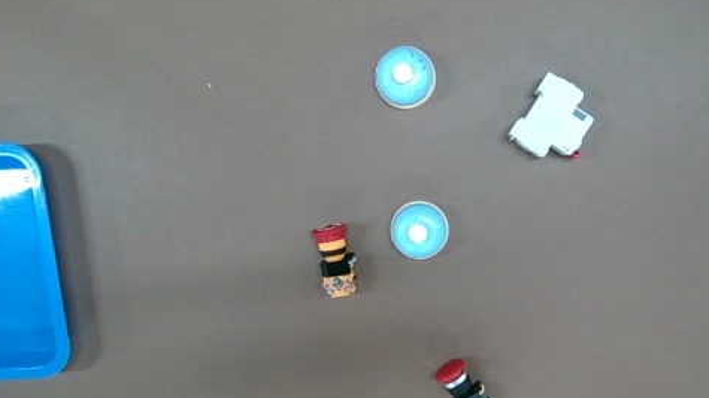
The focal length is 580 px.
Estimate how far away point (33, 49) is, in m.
0.63
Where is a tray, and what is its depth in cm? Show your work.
Location: (14, 337)
Endpoints: (14, 145), (14, 377)
Apparent size = 377 - 145 = 232 px
Physical size ~ 26.2 cm
Depth = focal length * physical size / apparent size = 580 * 26.2 / 232 = 65.5 cm
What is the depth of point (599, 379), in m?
0.67
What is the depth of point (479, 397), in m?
0.65
